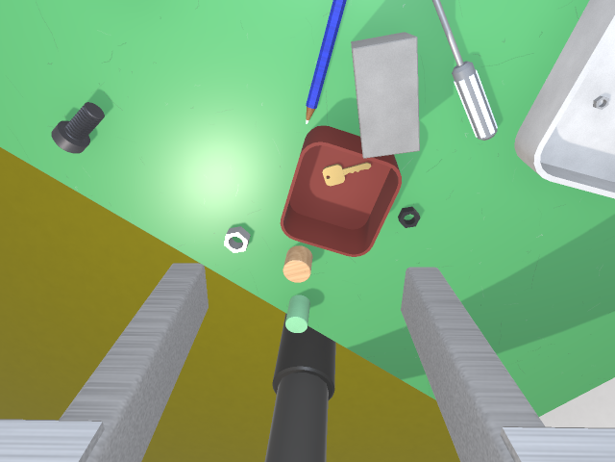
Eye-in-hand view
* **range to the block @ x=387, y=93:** 28 centimetres
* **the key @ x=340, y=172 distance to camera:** 38 centimetres
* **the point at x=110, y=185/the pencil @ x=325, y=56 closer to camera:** the pencil @ x=325, y=56
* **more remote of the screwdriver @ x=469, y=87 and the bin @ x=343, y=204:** the bin
